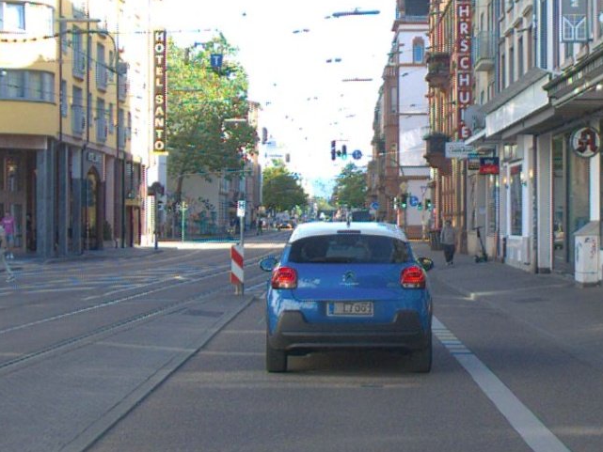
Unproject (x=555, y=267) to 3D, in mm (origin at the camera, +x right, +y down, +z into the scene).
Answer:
(6512, 1019, 38611)

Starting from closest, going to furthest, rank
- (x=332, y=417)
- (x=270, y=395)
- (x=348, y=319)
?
(x=332, y=417), (x=270, y=395), (x=348, y=319)

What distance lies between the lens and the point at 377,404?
1274 centimetres

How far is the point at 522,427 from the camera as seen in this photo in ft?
37.3

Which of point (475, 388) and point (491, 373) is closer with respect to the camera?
point (475, 388)

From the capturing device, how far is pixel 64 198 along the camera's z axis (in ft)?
233

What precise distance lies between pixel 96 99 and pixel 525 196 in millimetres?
37590

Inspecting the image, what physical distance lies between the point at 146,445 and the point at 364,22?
4284 centimetres

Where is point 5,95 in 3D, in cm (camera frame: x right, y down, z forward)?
(-1230, -521, 6389)

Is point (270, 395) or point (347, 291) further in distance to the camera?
point (347, 291)

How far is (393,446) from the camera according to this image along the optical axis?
1048 centimetres

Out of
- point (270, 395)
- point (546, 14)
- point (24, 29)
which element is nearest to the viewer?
point (270, 395)

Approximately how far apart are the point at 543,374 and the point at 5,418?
597cm

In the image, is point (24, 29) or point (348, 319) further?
point (24, 29)

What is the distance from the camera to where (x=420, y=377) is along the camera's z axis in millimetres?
15046

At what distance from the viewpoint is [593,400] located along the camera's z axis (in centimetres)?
1309

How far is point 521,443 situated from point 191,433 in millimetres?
2414

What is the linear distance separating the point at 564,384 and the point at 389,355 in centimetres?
189

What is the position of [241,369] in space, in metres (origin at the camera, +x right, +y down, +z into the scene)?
(-0.62, 1.44, 15.98)

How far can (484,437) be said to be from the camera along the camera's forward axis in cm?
1083

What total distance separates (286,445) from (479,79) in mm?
50791

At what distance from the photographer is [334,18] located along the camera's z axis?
42.3 m

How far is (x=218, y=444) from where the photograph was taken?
1055cm
